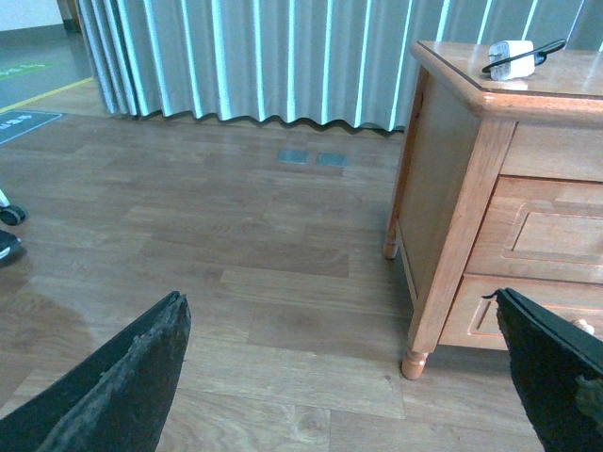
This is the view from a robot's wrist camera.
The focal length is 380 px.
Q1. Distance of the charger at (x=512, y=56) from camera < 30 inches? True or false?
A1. True

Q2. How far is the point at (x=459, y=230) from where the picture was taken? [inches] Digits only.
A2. 18.7

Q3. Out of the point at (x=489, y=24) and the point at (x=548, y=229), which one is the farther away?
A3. point at (x=489, y=24)

